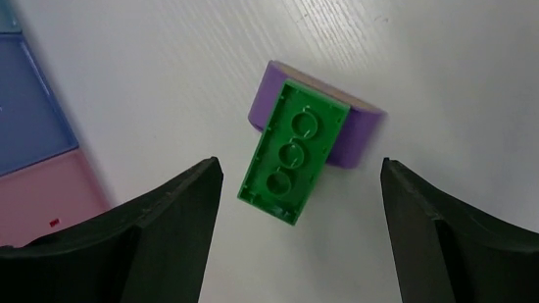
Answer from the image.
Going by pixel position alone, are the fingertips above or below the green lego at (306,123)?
below

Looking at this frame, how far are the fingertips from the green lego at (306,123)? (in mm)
31mm

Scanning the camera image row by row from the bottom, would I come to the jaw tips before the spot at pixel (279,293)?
no

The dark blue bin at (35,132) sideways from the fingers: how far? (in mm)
150mm to the left

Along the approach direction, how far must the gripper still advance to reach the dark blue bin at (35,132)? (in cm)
5.2cm

